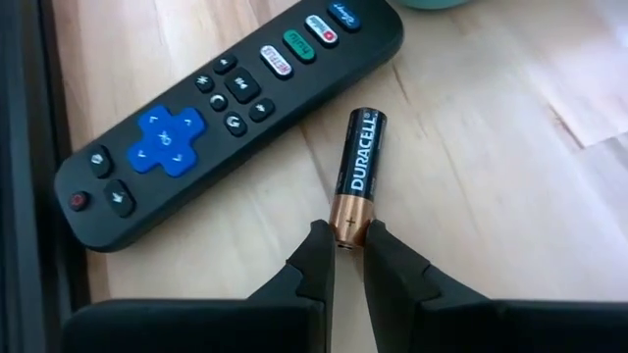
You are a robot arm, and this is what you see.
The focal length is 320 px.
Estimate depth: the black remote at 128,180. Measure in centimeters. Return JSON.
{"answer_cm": 10.1}
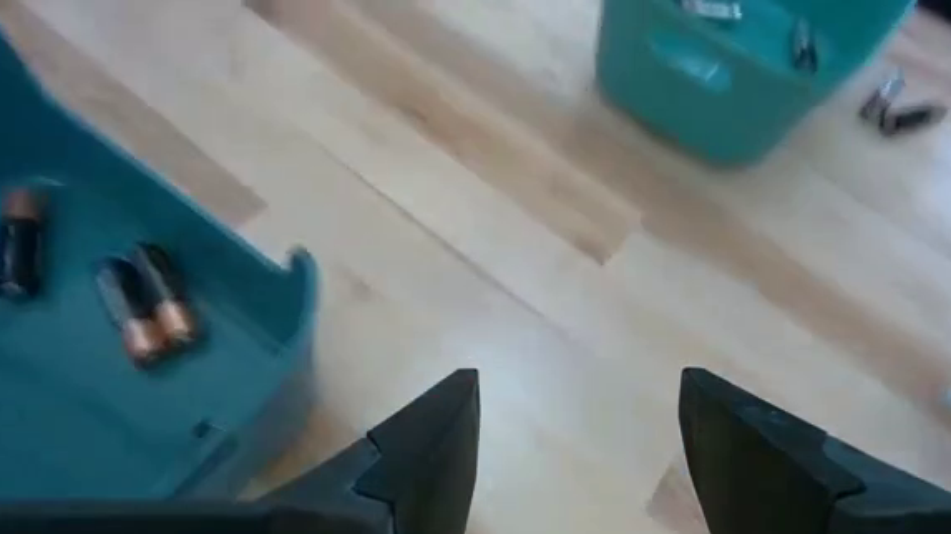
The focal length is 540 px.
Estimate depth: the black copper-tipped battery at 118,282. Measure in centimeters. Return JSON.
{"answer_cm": 22.9}
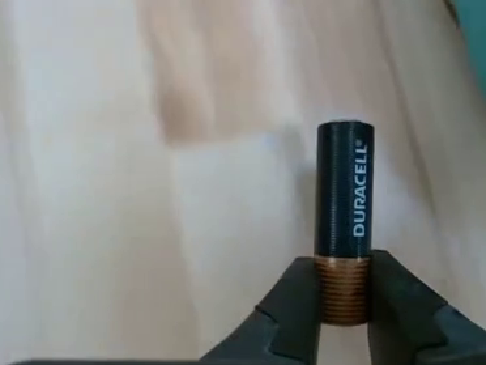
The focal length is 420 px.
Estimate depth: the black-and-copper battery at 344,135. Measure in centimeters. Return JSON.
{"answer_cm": 9.6}
